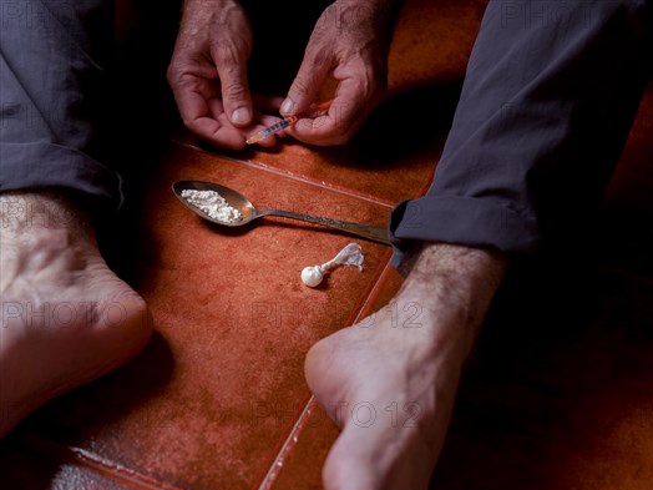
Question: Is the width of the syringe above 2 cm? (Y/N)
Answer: N

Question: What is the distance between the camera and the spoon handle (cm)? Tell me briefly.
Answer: Looks like 92.1 cm.

